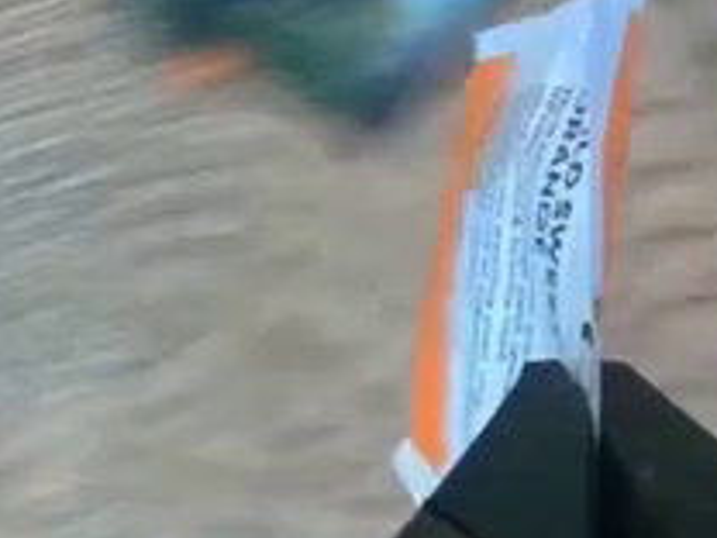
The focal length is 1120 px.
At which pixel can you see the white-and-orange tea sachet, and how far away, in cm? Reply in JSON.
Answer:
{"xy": [529, 229], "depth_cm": 11.5}

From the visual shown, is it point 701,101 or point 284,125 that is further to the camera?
point 284,125

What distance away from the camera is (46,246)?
0.925 ft

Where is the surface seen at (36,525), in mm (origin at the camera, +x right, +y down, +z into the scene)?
(-72, 58, 259)

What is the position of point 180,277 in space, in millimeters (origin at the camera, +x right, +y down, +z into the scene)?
(-41, 2, 267)

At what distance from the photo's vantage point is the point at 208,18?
0.287 metres

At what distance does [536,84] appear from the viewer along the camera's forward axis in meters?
0.122

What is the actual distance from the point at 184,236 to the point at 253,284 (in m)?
0.023

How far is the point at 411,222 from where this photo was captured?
0.250 m

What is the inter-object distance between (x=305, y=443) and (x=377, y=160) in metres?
0.066

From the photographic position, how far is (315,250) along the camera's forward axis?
10.10 inches

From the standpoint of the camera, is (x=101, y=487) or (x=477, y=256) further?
(x=101, y=487)

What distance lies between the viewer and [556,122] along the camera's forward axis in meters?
0.116

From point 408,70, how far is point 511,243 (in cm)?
15.1

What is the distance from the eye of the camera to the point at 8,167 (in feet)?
0.962

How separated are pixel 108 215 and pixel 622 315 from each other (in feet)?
0.419

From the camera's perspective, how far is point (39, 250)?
0.283 meters
